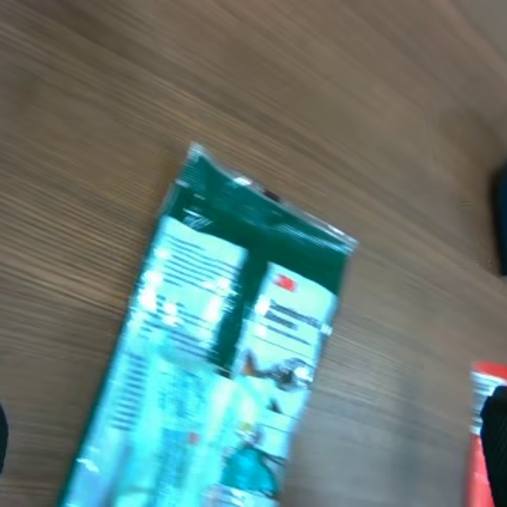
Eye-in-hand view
Tell me the gap between the fingertips and the packet @ column 226, row 330. Give it in millimetres. A rough figure will do. Spell it out.
Answer:
one hundred seventy millimetres
